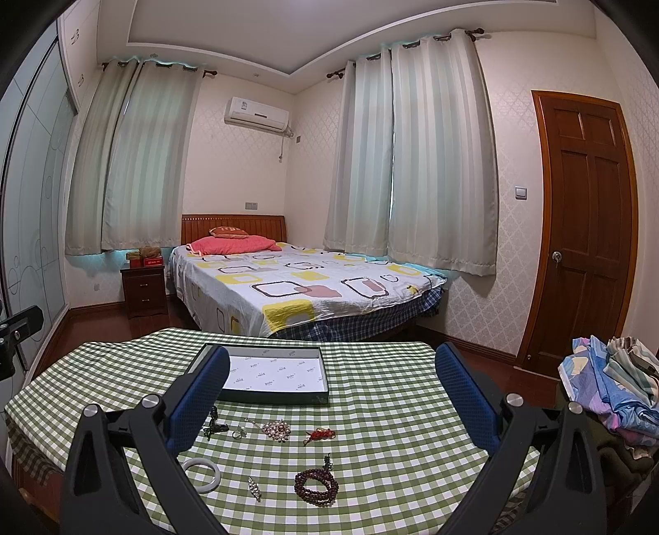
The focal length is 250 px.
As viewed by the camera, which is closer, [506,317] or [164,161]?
[506,317]

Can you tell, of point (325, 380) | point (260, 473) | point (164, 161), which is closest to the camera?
point (260, 473)

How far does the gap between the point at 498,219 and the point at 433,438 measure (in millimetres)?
1645

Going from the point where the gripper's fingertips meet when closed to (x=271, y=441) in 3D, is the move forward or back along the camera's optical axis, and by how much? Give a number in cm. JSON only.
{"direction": "forward", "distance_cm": 24.2}

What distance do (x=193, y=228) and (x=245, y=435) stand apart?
2.618m

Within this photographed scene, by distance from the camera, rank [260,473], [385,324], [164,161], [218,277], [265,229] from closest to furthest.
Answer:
[260,473], [218,277], [385,324], [164,161], [265,229]

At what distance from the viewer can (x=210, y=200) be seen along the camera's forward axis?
260.5 centimetres

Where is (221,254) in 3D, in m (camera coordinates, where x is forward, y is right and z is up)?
(2.219, -1.044, 0.208)

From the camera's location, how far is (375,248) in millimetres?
2183

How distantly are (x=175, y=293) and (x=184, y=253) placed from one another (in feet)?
1.975

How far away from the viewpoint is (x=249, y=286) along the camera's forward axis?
1.118 meters

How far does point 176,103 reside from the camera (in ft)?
6.188

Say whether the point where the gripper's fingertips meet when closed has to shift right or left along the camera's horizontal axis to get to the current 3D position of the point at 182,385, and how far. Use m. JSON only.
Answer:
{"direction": "left", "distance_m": 0.058}

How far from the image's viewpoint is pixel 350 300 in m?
1.164

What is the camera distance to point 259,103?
256.6 cm

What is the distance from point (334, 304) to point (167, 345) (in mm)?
686

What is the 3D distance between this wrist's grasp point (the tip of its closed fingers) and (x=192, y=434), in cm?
8.3

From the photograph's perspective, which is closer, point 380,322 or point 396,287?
point 380,322

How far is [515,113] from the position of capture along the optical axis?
1.201 metres

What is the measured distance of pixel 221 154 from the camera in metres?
2.561

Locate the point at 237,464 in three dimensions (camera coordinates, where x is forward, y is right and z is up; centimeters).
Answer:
(30.6, -15.5, -30.5)

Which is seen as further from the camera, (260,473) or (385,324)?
(385,324)

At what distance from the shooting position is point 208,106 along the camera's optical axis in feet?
7.352

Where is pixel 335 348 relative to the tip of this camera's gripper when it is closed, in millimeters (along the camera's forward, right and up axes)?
(660, 8, -194)

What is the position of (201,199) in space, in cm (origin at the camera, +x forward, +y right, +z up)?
(251.3, -150.0, 88.3)

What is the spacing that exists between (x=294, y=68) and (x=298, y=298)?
3.093 m

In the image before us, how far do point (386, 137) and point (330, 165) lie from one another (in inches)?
33.80
